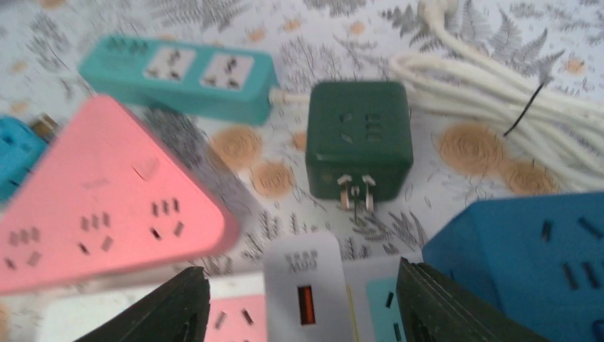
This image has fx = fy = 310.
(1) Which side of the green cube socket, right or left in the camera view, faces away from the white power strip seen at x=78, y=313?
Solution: Right
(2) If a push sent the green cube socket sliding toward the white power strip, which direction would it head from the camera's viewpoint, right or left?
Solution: Left
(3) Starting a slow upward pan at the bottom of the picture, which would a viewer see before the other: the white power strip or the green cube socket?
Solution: The white power strip
